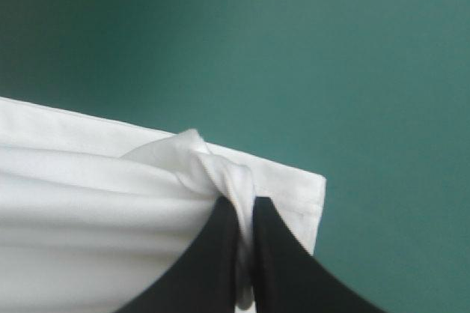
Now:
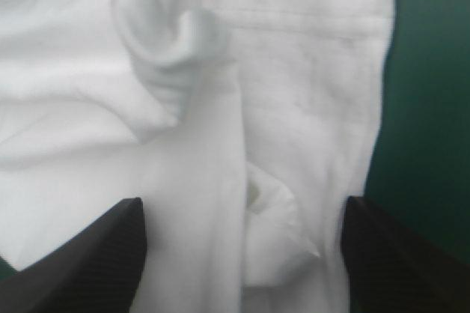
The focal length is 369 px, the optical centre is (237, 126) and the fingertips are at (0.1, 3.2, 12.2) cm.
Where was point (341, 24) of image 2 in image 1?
[300, 205]
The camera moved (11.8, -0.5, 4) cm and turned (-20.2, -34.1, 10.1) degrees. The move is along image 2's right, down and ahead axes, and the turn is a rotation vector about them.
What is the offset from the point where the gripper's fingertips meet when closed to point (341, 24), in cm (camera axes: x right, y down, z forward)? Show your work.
Same point in image 1: (300, 205)
Lens distortion: small
Without the rotation = (300, 205) rotated by (20.2, 34.1, -10.1) degrees = (596, 32)
Parallax in x = 596 - 341 = 255 px
Pixels from centre = 596 - 237 = 359 px
Depth = (focal length · move right - pixels from centre · move ahead) / parallax = (369 · 11.8 - 359 · 4) / 255 = (4354.2 - 1436) / 255 = 2918.2 / 255 = 11.4 cm
Right of the camera = (x - centre x) · depth / focal length = (341 - 237) · 11.4 / 369 = 3.2 cm
Down from the camera = (y - centre y) · depth / focal length = (24 - 126) · 11.4 / 369 = -3.2 cm
From the fingertips = (right, down, depth) - fingertips = (3.2, -3.2, 11.4) - (0.1, 3.2, 12.2) = (3.1, -6.4, -0.8) cm
Would closing now pinch that exact spot? no
